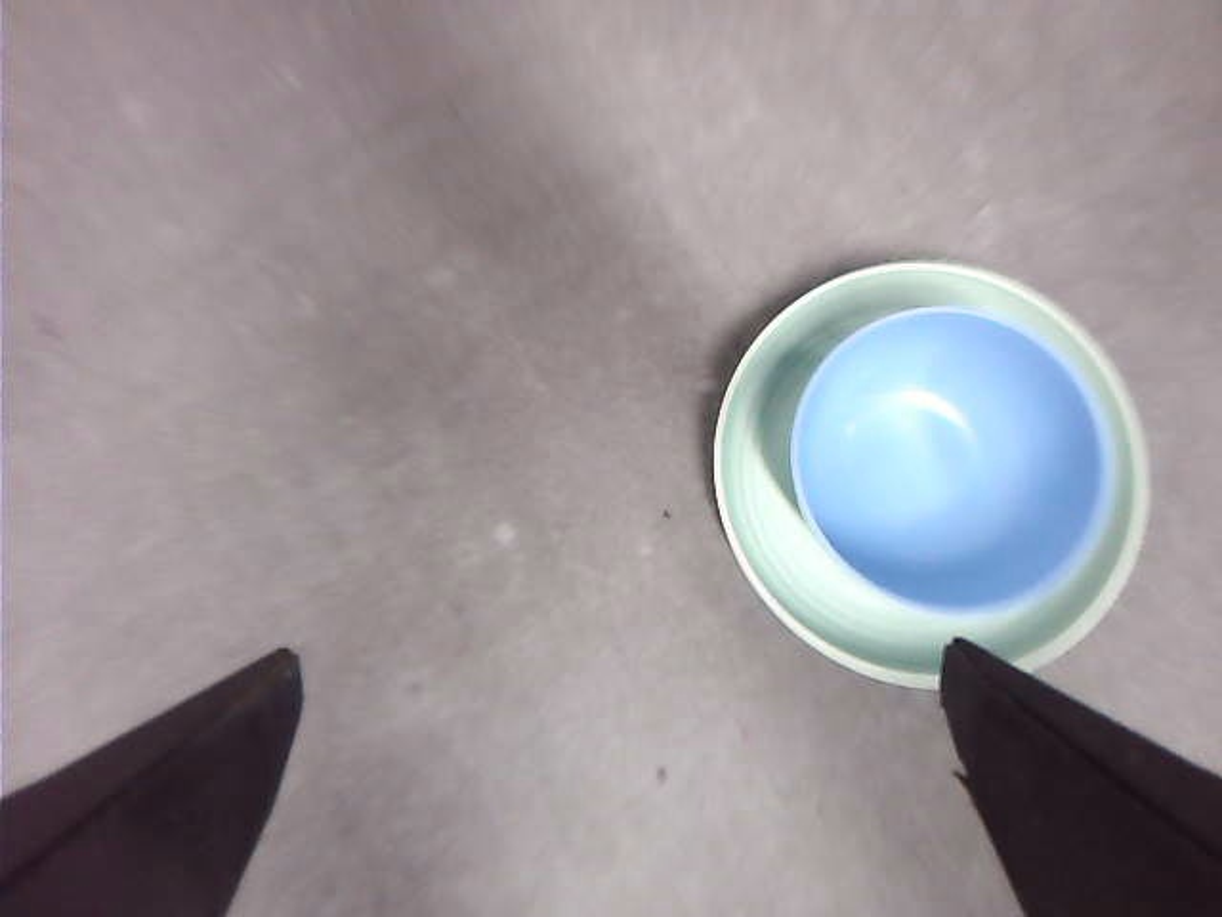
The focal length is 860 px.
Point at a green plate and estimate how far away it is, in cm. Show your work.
Position in the image: (881, 635)
Edge pixels: (721, 511), (1141, 431)
Size in pixels = √((1141 − 721)² + (511 − 431)²) = 428 px
True size ≈ 20.6 cm
Depth = focal length × true size ÷ size in pixels = 860 × 20.6 ÷ 428 = 41.4 cm
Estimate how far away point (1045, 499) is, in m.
0.39
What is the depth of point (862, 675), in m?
0.41
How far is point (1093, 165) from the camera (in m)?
0.44
